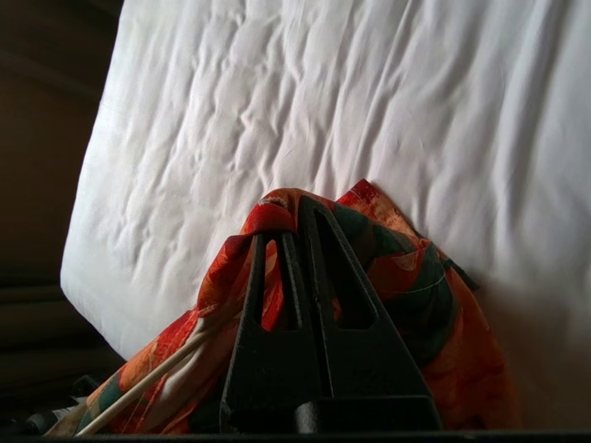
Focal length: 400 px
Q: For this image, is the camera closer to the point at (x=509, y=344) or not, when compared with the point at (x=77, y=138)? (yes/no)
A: yes
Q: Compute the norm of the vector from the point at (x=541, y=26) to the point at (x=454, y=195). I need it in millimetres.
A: 148 millimeters
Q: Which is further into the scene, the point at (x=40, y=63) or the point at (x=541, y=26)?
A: the point at (x=40, y=63)
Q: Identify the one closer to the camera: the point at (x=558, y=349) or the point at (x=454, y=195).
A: the point at (x=558, y=349)
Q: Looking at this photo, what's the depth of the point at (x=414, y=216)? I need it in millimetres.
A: 370 millimeters
